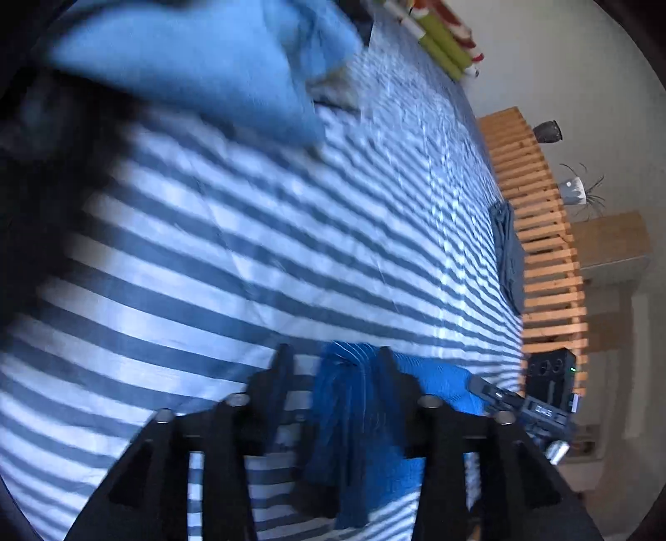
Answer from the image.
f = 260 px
> Distance between the striped quilt located at (249, 258) and the point at (440, 306) please
Use a full sentence.
Going straight from the striped quilt located at (249, 258) to the point at (440, 306) covers 0.214 m.
> how about the point at (262, 101), is it farther than 0.06 m from the camera
Reply YES or NO.
YES
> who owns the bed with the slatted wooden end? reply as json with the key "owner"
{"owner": "can't tell from the photo"}
> Depth comparison between the striped quilt located at (249, 258) and the point at (309, 94): which is farther? Use a full sentence.
As for the striped quilt located at (249, 258) and the point at (309, 94), the farther away is the point at (309, 94).
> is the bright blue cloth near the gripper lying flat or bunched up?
it's bunched up.
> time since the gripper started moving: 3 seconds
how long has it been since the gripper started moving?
3 seconds
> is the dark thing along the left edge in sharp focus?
no, it's quite blurry.
> In this image, is the point at (177, 253) over 0.05 m away from the camera? Reply YES or NO.
YES
